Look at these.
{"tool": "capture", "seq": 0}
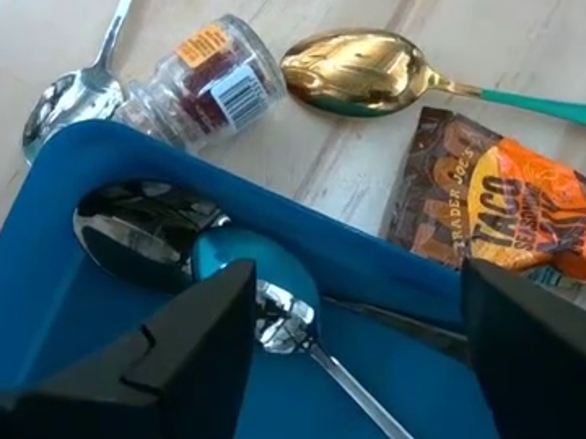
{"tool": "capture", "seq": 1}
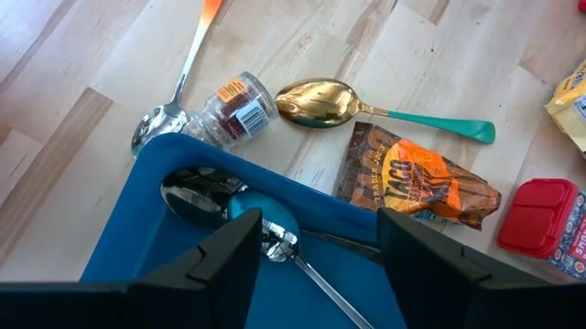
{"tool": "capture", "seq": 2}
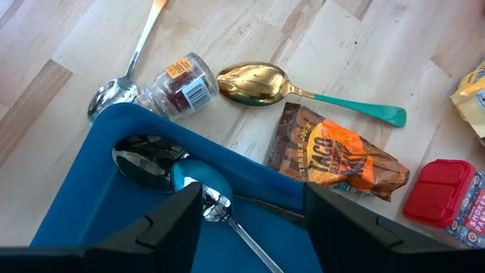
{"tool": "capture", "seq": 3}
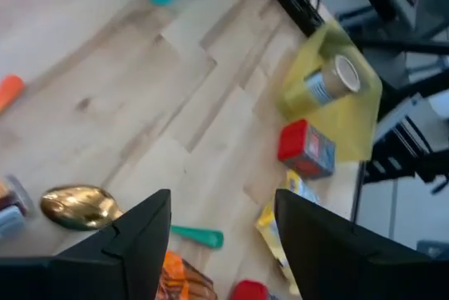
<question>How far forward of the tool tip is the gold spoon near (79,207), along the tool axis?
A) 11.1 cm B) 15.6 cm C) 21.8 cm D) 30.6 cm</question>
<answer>A)</answer>
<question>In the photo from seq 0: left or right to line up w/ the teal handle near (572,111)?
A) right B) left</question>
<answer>A)</answer>
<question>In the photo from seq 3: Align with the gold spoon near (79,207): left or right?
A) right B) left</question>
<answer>B)</answer>
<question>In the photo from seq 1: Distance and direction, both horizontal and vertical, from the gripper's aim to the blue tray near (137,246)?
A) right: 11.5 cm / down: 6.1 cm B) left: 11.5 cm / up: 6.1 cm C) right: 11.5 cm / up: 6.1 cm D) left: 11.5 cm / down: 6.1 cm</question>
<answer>D)</answer>
